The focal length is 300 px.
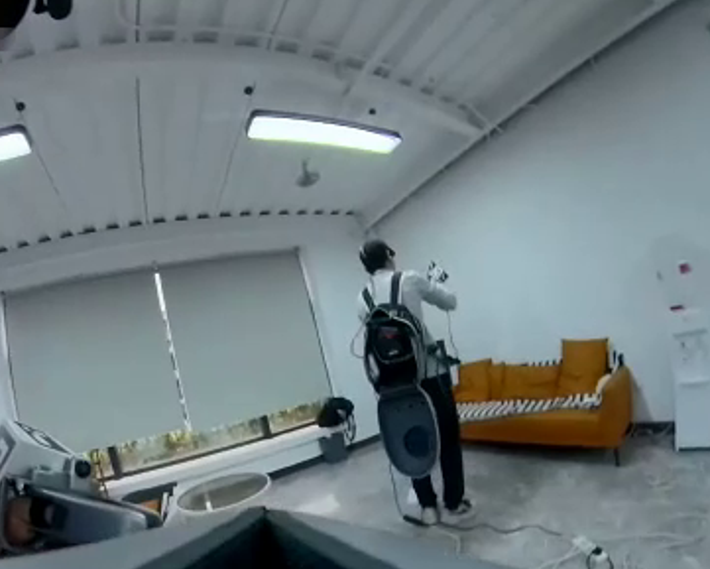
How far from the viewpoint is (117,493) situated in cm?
171.1

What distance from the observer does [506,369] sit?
2.699 meters

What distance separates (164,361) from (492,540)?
3.133m

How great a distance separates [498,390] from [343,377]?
5.768ft

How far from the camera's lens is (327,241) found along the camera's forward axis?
4.037m

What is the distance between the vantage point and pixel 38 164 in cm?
139.1

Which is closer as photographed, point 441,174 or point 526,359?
point 526,359

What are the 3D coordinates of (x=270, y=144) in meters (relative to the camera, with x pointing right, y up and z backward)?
(-0.649, 1.198, -2.440)

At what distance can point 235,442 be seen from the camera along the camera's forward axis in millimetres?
2743

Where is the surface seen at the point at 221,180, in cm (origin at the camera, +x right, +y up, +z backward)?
(-117.2, 101.7, -260.3)

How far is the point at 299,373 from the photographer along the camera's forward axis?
3.368 metres

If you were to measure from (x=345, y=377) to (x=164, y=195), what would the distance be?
9.255 ft

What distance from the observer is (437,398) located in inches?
58.32

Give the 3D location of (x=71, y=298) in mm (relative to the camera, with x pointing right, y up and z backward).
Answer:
(-2866, 45, -2232)

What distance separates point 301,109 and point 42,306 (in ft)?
10.194

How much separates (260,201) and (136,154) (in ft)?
4.729

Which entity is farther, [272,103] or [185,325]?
[185,325]

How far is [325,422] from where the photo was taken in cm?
314.5

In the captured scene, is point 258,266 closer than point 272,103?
No

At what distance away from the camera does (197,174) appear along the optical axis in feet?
7.864

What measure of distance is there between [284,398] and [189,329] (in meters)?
1.344
